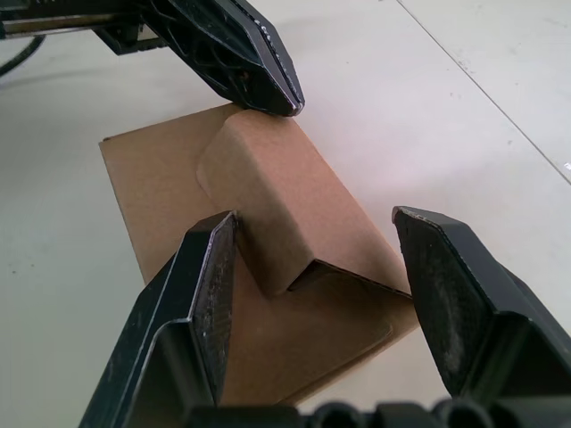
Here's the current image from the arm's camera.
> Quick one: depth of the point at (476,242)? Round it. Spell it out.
three inches
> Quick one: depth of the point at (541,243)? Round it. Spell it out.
seven inches
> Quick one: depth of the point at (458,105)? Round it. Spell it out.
nine inches
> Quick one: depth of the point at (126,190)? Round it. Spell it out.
four inches
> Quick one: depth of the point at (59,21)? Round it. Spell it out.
four inches
